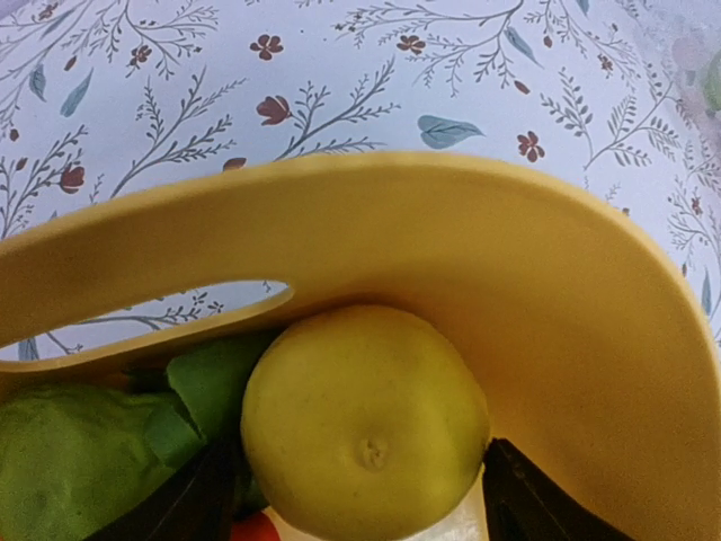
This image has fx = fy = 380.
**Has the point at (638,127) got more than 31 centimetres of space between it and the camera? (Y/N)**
N

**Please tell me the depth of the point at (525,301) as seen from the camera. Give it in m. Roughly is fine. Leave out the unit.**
0.07

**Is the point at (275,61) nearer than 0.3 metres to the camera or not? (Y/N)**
Y

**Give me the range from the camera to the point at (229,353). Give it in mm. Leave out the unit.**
102

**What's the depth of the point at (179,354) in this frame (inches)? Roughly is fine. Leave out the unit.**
4

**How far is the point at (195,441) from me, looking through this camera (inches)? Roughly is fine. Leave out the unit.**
4

